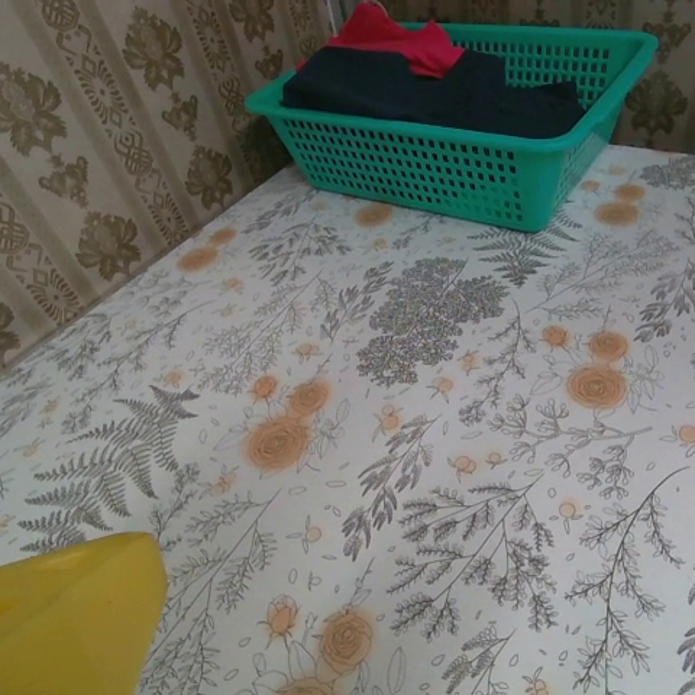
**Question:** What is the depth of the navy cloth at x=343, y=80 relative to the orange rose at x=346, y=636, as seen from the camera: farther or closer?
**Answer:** Farther

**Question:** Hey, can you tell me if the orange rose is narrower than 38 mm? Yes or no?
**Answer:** Yes

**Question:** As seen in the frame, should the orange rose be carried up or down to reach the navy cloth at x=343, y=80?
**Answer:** Up

